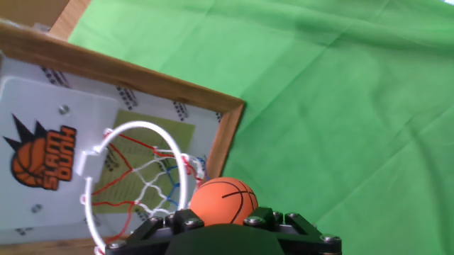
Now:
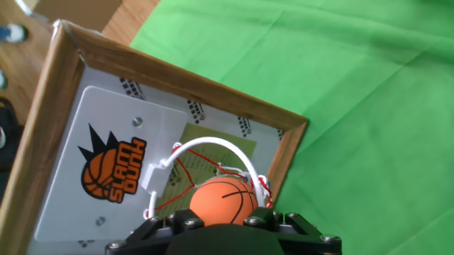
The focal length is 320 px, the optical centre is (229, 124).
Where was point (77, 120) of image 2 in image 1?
[1, 111]
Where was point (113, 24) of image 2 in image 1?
[67, 16]
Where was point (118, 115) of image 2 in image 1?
[43, 104]
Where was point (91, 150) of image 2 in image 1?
[18, 140]
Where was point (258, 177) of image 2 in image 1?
[181, 156]
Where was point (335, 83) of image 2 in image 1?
[268, 66]
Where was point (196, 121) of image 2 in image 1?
[129, 107]
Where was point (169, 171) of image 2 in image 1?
[104, 156]
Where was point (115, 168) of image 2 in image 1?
[46, 156]
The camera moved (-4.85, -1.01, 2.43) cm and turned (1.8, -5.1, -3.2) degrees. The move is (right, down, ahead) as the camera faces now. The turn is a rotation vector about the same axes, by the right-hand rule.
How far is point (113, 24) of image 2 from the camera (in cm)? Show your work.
Match in image 1: (67, 16)
Lens distortion: small
Corrected for the turn = (67, 16) rotated by (-1.8, 5.1, 3.2) degrees = (108, 23)
Disparity in x = 108 - 113 = -5 px, too small to triangulate
Depth by eye ≈ 187.1 cm
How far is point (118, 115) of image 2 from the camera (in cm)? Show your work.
Match in image 1: (43, 104)
Lens distortion: small
Corrected for the turn = (43, 104) rotated by (-1.8, 5.1, 3.2) degrees = (81, 106)
Disparity in x = 81 - 118 = -37 px
Pixels from centre = 81 - 229 = -148 px
Depth = (focal length * move right - pixels from centre * move ahead) / disparity = (320 * (-4.85) - (-148) * 2.43) / (-37) = (-1552 - (-359.64)) / (-37) = -1192.36 / (-37) = 32.2 cm
